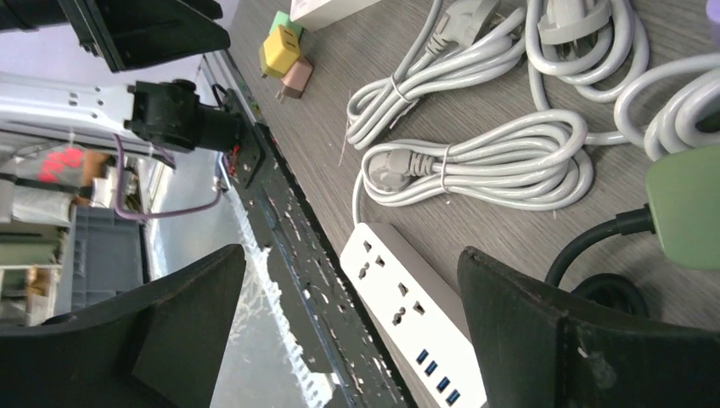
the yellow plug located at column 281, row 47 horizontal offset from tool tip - Left: 77 millimetres.
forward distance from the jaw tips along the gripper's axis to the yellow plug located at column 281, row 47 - 313 millimetres.
